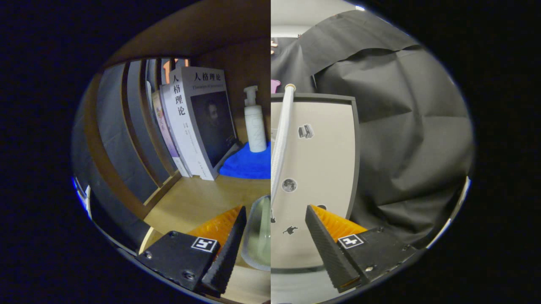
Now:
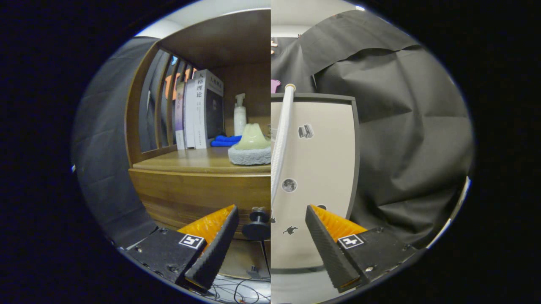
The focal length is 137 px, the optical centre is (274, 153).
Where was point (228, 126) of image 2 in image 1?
[239, 127]
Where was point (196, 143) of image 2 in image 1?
[200, 173]
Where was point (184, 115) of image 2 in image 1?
[174, 140]
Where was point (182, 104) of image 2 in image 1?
[167, 125]
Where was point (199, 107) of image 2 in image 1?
[187, 129]
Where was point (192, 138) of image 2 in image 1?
[194, 167]
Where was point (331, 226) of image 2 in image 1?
on the gripper
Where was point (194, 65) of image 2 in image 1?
[174, 56]
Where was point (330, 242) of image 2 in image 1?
on the gripper
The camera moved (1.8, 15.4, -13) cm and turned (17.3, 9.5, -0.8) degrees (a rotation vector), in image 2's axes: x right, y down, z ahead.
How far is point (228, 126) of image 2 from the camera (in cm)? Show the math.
Match in image 1: (239, 127)
Lens distortion: too large to triangulate
Depth by eye ≈ 48.8 cm
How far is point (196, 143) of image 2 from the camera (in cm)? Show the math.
Match in image 1: (200, 173)
Lens distortion: too large to triangulate
Depth by eye ≈ 33.8 cm
